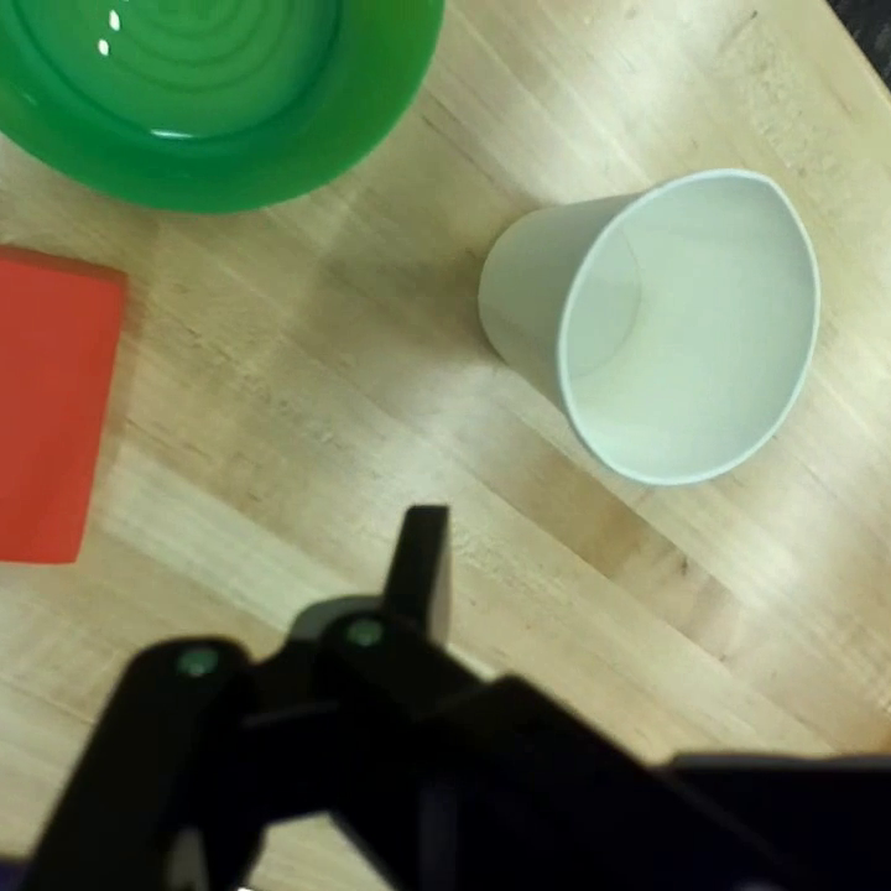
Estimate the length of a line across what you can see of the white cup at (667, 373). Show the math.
Real span: about 7.7 cm
Endpoints: (626, 195), (692, 482)
Span in the image = sqrt((692 - 626)^2 + (482 - 195)^2) = 294 px
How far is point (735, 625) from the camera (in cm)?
38.5
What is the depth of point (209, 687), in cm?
10.0
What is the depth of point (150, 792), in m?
0.085
